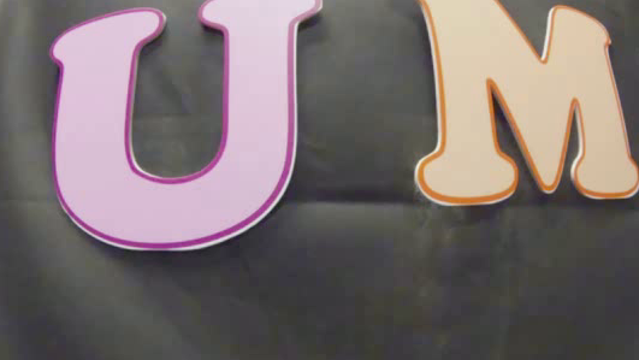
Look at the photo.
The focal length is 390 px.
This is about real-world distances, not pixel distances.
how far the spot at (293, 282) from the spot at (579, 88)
About 401mm.

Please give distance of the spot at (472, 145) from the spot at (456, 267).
About 132mm.

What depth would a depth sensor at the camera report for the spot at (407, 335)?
About 329mm.

